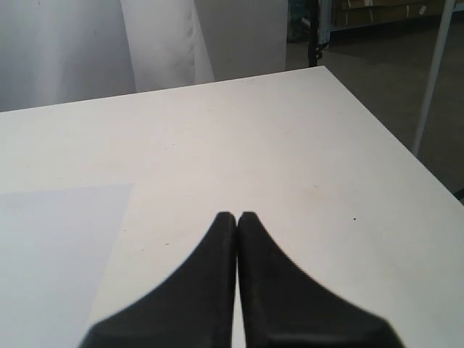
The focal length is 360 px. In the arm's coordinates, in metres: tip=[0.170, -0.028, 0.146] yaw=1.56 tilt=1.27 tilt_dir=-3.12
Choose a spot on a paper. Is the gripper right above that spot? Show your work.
Paper: at (51, 261)
Where the gripper would land: below the image
Error right in the image ≈ -0.185 m
Error up in the image ≈ 0.137 m
Image right, in the arm's axes = (cos(yaw), sin(yaw)) = (cos(1.56), sin(1.56)) = (0.011, 1.000)
Image up, in the arm's axes = (-sin(yaw), cos(yaw)) = (-1.000, 0.011)
Move = error right · image right + error up · image up = -0.185 · (0.011, 1.000) + 0.137 · (-1.000, 0.011) = (-0.139, -0.183) m
Goal = tip + move = (0.170, -0.028) + (-0.139, -0.183) = (0.031, -0.211) m
Length of the move = √((-0.139)² + (-0.183)²) = 0.230 m
Lined up (within 0.02 m)? 0.230 ≥ 0.02, so no
